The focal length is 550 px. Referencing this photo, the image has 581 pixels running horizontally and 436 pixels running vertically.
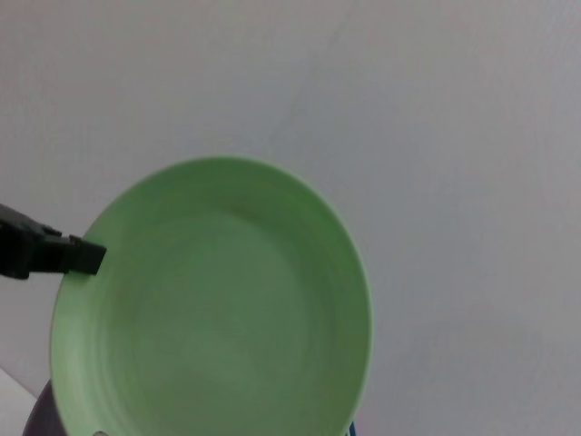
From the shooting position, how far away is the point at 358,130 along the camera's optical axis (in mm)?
616

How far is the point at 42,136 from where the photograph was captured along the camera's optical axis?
0.661m

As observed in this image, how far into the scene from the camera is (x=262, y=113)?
2.107ft

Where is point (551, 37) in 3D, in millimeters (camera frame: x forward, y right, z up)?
(604, 277, 198)

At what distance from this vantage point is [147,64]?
67.6 cm

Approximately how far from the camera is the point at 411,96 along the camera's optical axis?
61.6 cm

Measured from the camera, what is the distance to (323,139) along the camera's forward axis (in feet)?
2.033

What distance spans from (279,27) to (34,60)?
1.007ft

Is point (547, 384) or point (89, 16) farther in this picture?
point (89, 16)

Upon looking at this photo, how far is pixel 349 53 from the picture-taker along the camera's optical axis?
0.648 meters

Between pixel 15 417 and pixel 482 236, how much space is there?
51.1cm

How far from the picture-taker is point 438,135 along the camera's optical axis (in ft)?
1.954

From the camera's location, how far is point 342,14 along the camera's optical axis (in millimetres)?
664

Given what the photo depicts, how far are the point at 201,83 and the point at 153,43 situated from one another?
8.4 centimetres

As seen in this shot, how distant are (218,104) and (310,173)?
143mm

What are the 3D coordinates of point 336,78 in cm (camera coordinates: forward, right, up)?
(64.1, 4.6, 16.4)

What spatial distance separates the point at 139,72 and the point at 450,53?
14.51 inches

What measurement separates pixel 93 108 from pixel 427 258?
42.7 cm

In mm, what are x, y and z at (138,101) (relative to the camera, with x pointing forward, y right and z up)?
(663, -190, 142)
